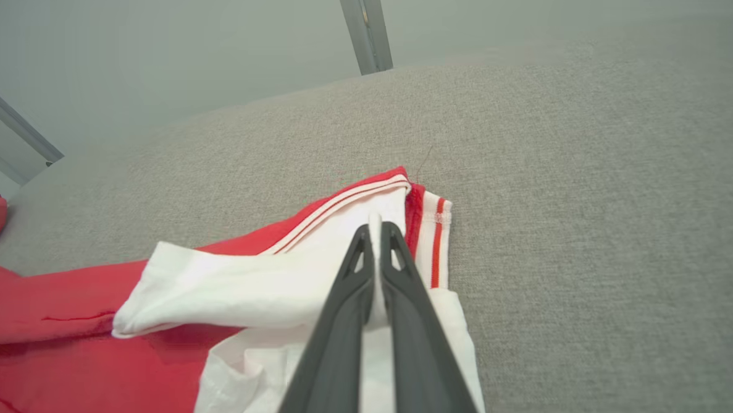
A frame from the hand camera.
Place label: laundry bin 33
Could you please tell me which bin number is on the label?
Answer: Bin 33.
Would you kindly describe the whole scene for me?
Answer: Red and white fabric items lie on a grey, textured surface, with a pale wall or panel behind them. The dark fingers of a gripper reach in from the bottom, over the white fabric.
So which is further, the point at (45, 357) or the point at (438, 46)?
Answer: The point at (438, 46).
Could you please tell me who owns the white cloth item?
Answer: Sorry, the photo can't show that.
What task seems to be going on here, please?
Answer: The gripper appears to be picking up or handling a piece of white fabric.
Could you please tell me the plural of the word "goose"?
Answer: It is "geese".
